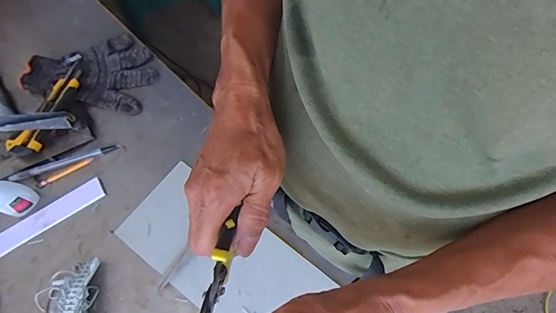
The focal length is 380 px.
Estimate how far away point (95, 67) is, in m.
0.592
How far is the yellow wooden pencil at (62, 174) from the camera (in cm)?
56.3
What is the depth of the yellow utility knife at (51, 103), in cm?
57.0
